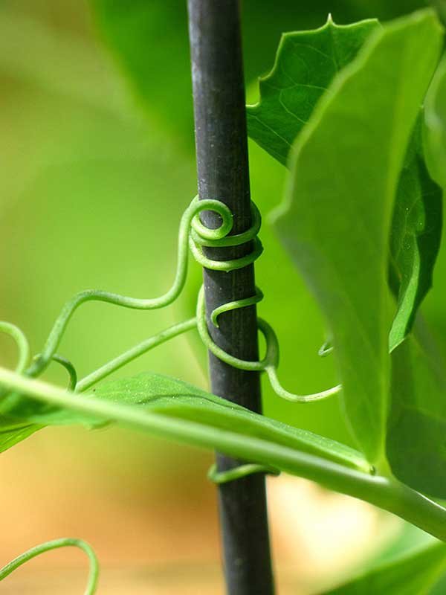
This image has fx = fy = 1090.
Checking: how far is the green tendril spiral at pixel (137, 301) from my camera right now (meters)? 0.146
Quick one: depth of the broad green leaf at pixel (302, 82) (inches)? 6.0
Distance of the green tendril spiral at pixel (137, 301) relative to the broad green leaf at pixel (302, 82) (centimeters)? 3.8
